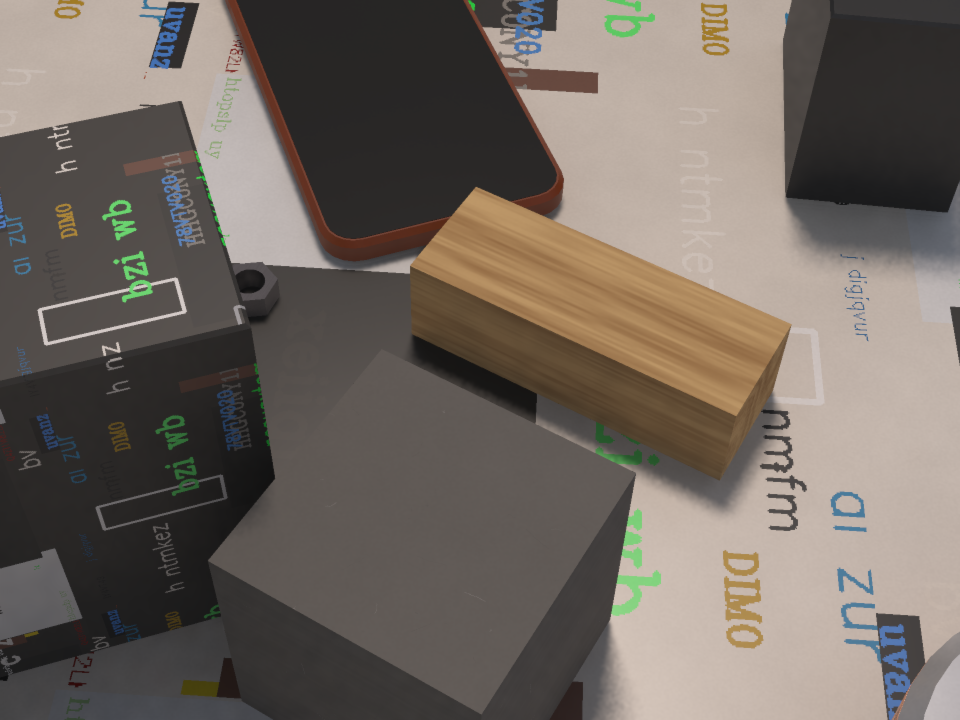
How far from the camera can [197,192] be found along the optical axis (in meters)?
0.282

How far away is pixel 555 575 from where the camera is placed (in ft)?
0.904

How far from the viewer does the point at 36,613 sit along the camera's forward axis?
309mm

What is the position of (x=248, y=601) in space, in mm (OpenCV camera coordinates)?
(-43, 45, 279)

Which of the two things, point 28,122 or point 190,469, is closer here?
point 190,469

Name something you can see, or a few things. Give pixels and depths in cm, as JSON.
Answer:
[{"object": "block", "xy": [597, 330], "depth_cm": 35.4}]

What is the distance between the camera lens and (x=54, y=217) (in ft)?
0.909

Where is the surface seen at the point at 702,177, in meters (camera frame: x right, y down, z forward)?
(0.063, -0.051, 0.423)

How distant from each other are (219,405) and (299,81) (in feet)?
0.589

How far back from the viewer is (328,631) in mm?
269

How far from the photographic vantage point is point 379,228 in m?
0.397

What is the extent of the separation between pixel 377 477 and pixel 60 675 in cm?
9.2

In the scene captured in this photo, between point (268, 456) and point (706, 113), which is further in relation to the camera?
point (706, 113)

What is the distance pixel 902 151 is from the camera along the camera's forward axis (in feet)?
1.310

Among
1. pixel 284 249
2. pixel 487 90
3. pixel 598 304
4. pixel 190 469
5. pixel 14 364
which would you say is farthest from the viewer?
pixel 487 90

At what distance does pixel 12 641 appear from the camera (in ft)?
1.031

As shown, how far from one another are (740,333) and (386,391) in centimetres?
9.7

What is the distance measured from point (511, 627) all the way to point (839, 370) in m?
0.148
